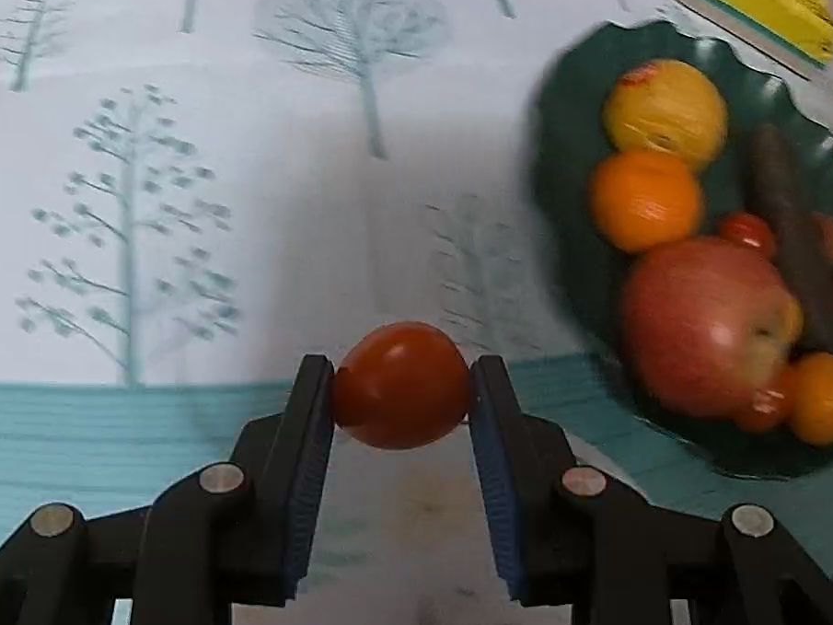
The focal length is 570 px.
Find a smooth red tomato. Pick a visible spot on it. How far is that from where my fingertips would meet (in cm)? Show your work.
Where the fingertips would meet: pixel (391, 378), depth ≈ 13.1 cm
Smooth red tomato: pixel (403, 381), depth ≈ 11.3 cm
Ahead = object depth - fingertip depth = 11.3 - 13.1 = -1.8 cm
Right of the fingertips ≈ 0.3 cm
Down from the fingertips ≈ -0.4 cm
Total distance = sqrt(ahead^2 + right^2 + down^2) = sqrt((-1.8)^2 + 0.3^2 + (-0.4)^2) = 1.9 cm
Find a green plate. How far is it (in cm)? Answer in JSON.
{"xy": [587, 269], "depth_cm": 20.3}
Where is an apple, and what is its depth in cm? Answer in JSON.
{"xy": [710, 319], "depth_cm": 15.7}
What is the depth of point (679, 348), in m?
0.162
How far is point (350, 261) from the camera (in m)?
0.211
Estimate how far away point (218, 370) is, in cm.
18.3
